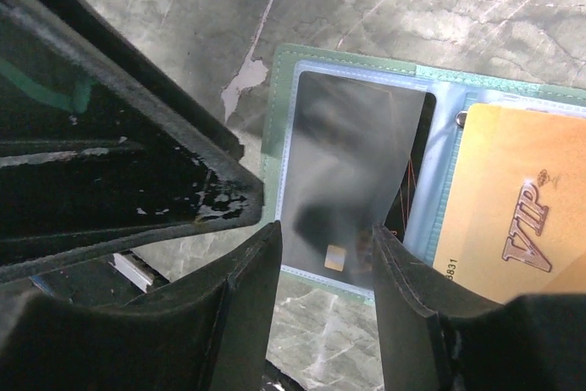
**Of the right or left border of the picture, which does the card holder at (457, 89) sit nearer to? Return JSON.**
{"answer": "right"}

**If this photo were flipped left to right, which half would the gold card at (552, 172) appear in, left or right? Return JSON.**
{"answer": "left"}

